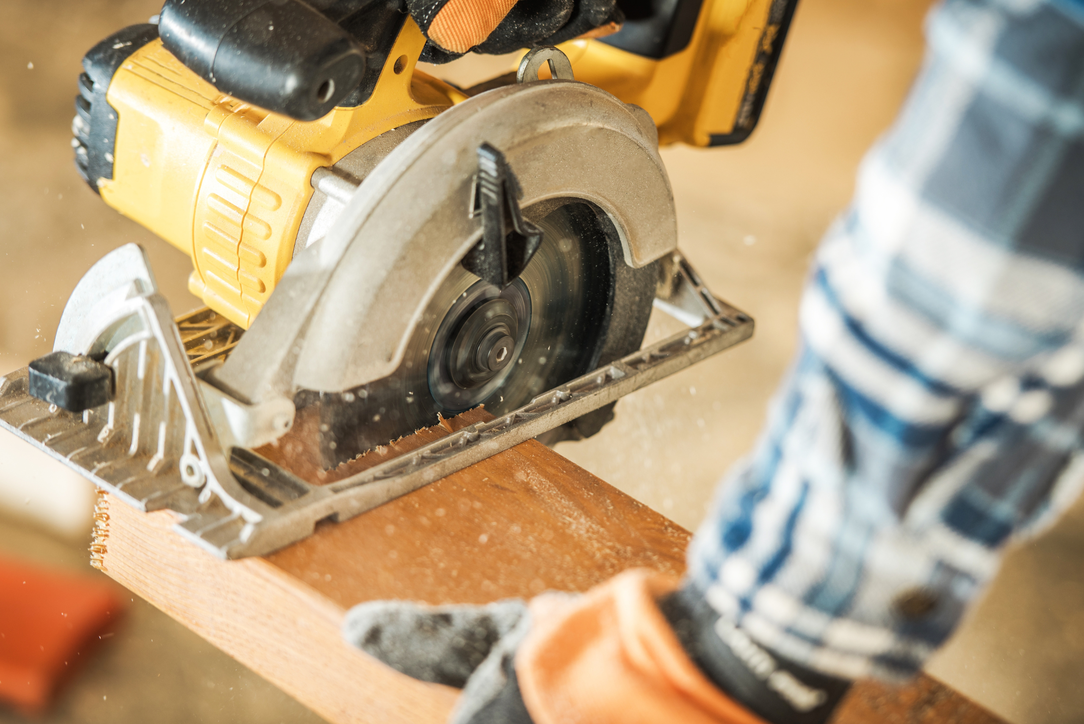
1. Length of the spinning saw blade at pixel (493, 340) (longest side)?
It measures roughly 0.155 metres.
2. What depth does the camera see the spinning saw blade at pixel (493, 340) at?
0.578 metres, roughly.
